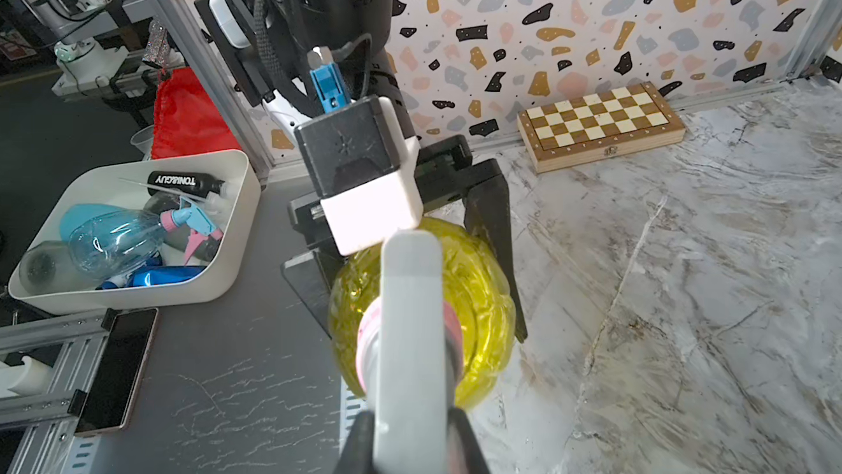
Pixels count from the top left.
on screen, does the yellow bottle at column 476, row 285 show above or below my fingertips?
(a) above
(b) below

a

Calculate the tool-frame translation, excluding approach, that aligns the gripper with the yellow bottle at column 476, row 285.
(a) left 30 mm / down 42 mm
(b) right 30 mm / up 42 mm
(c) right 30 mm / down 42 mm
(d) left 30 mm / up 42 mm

c

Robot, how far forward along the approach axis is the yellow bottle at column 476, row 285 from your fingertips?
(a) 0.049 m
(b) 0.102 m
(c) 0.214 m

b

